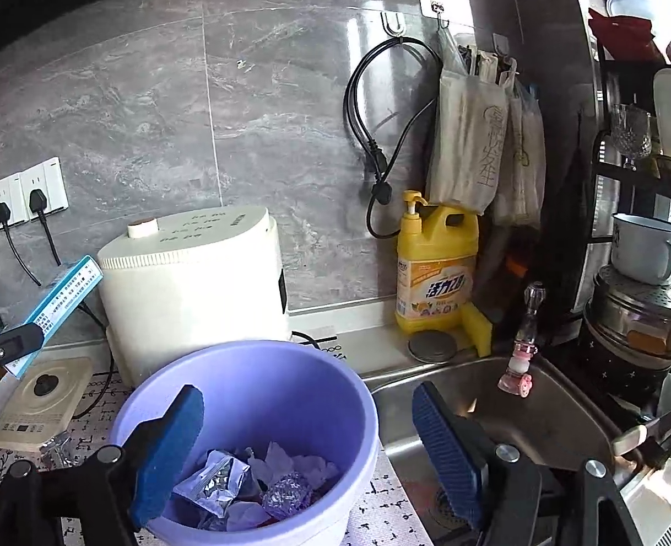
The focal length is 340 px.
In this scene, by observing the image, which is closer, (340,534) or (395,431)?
(340,534)

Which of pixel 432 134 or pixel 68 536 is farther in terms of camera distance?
pixel 432 134

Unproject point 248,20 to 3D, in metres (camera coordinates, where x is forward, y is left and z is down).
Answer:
(0.395, 0.120, -0.385)

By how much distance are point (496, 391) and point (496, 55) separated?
22.93 inches

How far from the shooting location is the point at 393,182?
54.1 cm

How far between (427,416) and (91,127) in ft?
1.855

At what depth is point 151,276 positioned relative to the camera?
273mm

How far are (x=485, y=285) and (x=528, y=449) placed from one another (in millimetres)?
314

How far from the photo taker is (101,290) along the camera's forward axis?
0.292m

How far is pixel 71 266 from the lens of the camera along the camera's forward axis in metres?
0.197

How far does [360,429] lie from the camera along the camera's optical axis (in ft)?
0.704

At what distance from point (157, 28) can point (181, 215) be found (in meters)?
0.308

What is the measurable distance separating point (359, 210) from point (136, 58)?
441 millimetres

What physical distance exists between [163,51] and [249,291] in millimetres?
398

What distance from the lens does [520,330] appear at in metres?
0.409

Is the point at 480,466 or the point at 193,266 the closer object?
the point at 480,466

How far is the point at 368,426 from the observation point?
0.201 metres

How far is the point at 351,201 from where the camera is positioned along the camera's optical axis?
0.543 m

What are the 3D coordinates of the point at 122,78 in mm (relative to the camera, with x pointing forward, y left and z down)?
(374, 311, -304)

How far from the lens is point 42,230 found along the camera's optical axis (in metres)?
0.411

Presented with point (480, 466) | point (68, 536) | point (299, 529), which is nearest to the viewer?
point (480, 466)

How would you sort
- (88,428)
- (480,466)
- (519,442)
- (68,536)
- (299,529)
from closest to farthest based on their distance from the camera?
(480,466), (299,529), (68,536), (88,428), (519,442)

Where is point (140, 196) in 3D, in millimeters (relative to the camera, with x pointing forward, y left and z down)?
(451, 296, -124)
